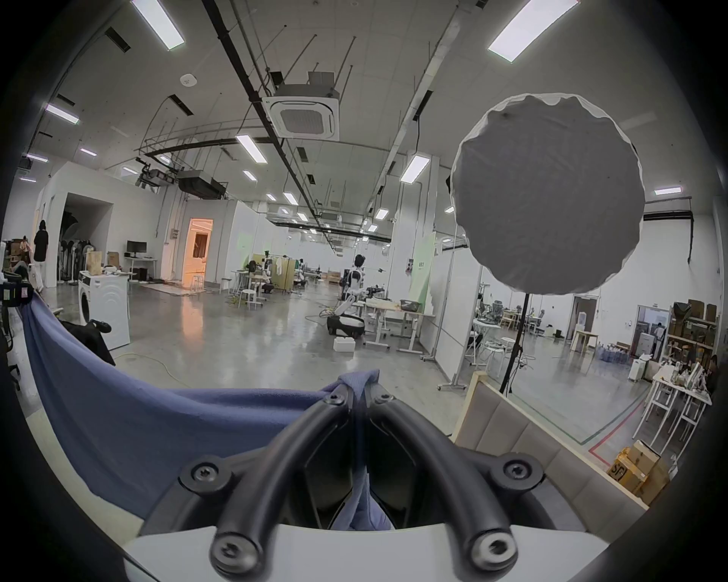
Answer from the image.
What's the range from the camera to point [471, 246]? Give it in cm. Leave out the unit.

81

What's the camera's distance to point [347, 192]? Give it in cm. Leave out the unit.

749

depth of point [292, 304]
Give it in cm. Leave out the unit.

597

